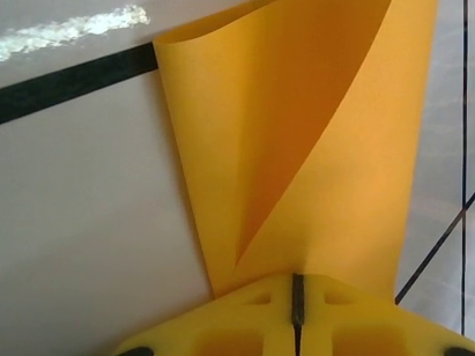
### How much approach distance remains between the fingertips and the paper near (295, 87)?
Roughly 0.9 centimetres.

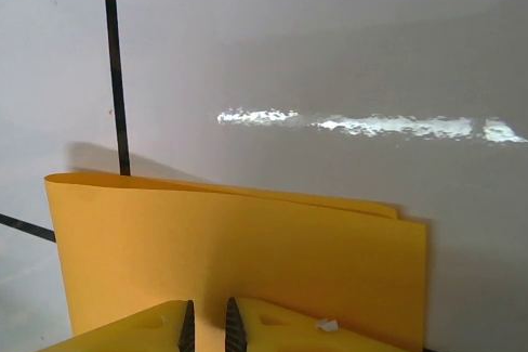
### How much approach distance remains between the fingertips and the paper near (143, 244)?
Roughly 1.4 centimetres.

